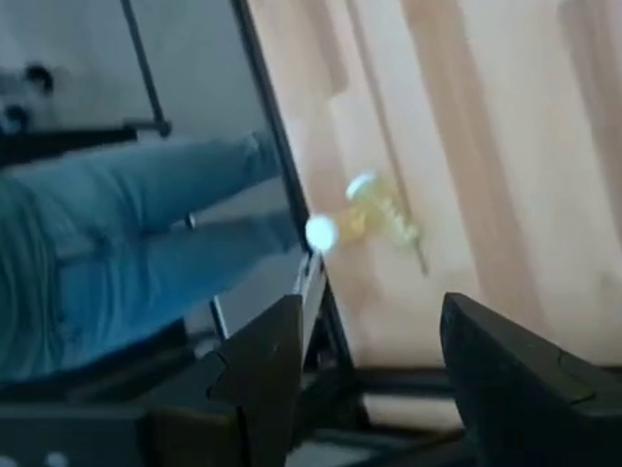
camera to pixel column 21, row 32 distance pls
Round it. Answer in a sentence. I'd say 2.8 m.
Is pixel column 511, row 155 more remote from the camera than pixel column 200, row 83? nope
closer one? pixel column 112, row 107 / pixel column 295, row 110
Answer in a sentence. Pixel column 295, row 110 is closer to the camera.
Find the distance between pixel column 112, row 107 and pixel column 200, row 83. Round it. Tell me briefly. 0.7 m or so.
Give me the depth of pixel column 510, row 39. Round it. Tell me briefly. About 0.3 m.
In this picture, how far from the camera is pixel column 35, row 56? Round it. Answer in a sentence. That's 2.8 m.
